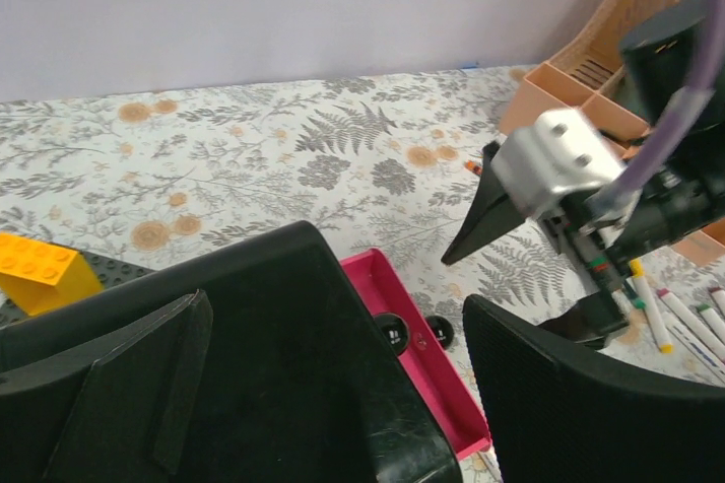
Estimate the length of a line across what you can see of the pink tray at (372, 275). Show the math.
True size ≈ 17.0 cm
Edges: (360, 253), (479, 450)
Size in the image = √((479 - 360)² + (450 - 253)²) = 230 px
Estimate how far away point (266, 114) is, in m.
0.606
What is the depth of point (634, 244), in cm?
24.8
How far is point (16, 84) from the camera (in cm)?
53.9
